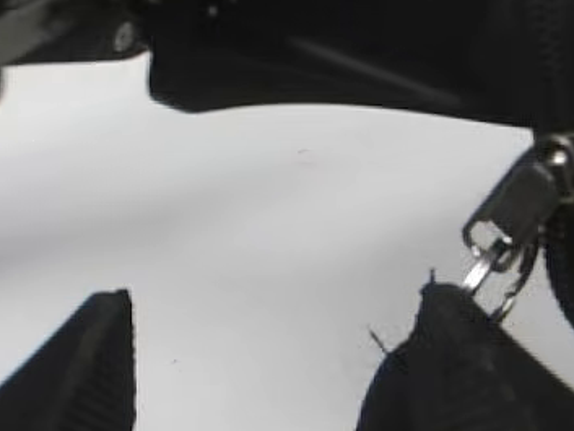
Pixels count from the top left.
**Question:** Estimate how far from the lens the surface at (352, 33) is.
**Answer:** Maybe 15.4 centimetres.

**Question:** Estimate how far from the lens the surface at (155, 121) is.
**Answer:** Maybe 44.5 centimetres.

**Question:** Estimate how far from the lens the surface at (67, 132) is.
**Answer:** Maybe 45.8 centimetres.

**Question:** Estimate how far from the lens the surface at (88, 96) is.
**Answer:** Maybe 47.2 centimetres.

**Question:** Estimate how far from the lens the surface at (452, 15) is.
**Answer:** Maybe 14.5 centimetres.

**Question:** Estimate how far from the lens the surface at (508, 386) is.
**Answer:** Maybe 9.0 centimetres.

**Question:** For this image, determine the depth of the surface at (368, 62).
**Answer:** Roughly 15.6 centimetres.

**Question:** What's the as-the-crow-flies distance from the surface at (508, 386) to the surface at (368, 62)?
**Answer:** They're about 8.2 centimetres apart.

